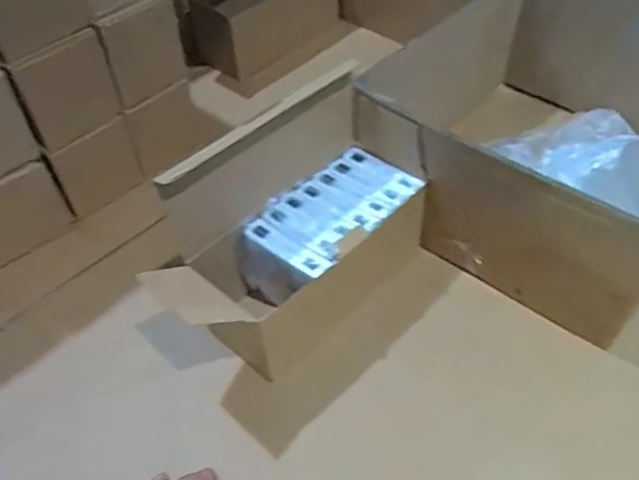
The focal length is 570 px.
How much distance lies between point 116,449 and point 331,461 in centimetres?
17.8

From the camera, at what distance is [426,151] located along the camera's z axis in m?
0.51

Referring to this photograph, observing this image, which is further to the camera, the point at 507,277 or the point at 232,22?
the point at 232,22

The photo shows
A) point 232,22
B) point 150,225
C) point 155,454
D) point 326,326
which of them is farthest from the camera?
point 232,22

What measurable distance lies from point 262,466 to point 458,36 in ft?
1.54

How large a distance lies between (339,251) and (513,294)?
18.6cm

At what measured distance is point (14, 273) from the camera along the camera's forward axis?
587mm

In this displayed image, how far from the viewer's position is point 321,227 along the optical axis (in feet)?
1.64

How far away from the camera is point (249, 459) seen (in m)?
0.45

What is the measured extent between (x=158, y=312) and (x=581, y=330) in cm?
39.0

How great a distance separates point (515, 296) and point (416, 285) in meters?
0.10

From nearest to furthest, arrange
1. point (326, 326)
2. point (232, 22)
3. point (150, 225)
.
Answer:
1. point (326, 326)
2. point (150, 225)
3. point (232, 22)

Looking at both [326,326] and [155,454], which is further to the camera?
[326,326]

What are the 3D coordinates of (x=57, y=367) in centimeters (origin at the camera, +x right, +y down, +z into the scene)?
(-23.9, 11.7, 51.2)

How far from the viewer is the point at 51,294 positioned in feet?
1.88

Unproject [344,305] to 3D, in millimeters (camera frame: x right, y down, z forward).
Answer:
(23, 60, 518)

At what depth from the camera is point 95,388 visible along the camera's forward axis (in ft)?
1.65

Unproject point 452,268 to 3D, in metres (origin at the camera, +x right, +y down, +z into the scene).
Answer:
(0.135, 0.029, 0.573)

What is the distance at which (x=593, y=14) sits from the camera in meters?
0.69

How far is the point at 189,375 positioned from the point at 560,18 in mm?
603

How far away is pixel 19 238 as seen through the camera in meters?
0.58

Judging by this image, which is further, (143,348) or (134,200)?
(134,200)

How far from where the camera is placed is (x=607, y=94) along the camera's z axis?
725 millimetres
